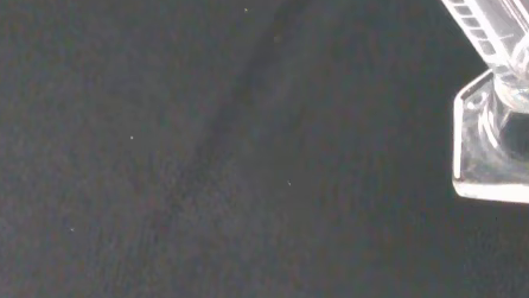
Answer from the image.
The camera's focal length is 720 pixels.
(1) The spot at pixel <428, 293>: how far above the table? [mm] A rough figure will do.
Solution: 0
